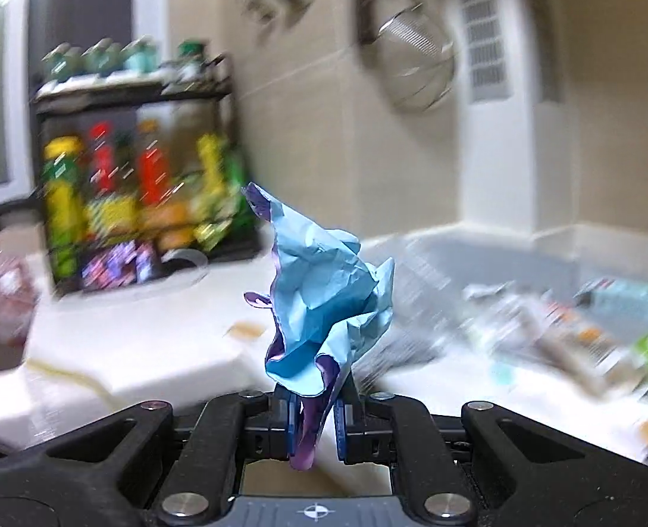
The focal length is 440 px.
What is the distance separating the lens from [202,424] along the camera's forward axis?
0.081 meters

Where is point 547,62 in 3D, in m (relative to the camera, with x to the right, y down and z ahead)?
(0.359, -0.322, 0.601)

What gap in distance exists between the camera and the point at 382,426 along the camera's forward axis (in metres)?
0.091

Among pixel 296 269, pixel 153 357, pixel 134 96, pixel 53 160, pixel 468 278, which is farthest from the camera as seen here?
pixel 134 96

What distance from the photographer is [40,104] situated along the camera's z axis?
0.674 metres

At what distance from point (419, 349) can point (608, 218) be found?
49.5 centimetres

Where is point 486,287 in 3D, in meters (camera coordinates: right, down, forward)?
(0.204, 0.030, 0.535)

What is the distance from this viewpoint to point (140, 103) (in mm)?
821

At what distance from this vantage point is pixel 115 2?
87.1 cm

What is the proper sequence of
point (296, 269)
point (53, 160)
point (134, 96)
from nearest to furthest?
1. point (296, 269)
2. point (53, 160)
3. point (134, 96)

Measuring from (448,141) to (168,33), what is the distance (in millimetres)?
706

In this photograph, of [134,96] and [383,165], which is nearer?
[383,165]

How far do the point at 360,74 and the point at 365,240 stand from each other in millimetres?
240

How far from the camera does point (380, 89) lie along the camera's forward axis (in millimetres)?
619

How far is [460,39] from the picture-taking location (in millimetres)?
658

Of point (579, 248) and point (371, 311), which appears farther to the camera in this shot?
point (579, 248)

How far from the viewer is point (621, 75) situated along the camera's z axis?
56.0 cm

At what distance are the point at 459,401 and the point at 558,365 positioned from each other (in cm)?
10.7

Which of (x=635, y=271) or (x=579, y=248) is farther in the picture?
(x=579, y=248)

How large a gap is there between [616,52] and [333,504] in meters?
0.787

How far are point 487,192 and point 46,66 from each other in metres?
0.819

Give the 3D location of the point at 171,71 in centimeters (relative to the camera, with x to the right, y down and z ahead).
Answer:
(-30.4, -38.6, 80.0)

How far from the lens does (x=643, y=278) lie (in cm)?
44.1
